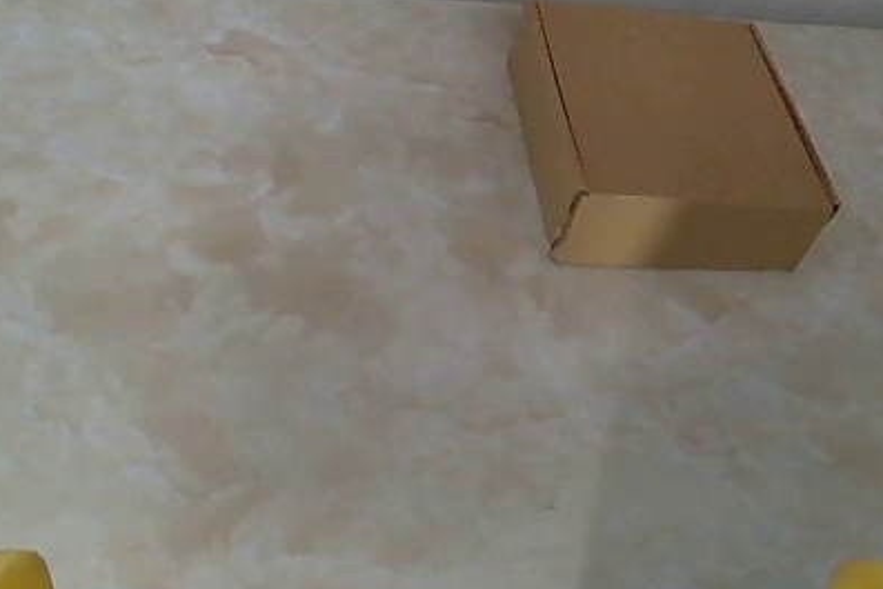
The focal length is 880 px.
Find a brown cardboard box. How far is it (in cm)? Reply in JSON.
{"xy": [672, 154], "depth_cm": 46.7}
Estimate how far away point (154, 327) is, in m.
0.40
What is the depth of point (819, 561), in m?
0.40
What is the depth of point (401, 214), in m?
0.47
